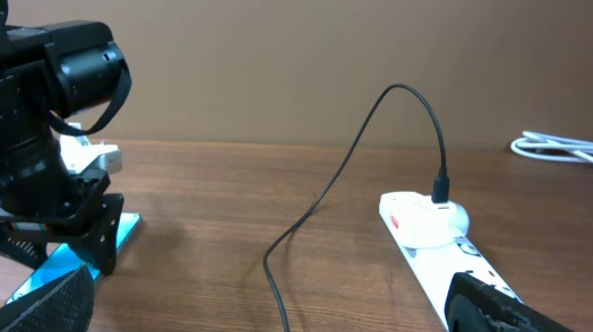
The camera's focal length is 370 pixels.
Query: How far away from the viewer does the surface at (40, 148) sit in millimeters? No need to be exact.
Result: 248
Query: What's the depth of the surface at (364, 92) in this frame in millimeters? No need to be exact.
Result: 606
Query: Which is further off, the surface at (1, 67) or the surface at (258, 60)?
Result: surface at (258, 60)
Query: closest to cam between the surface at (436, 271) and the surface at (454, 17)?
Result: surface at (436, 271)
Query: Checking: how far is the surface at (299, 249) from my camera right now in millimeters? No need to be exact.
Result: 398
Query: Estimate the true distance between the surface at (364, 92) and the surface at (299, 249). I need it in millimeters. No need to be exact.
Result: 315
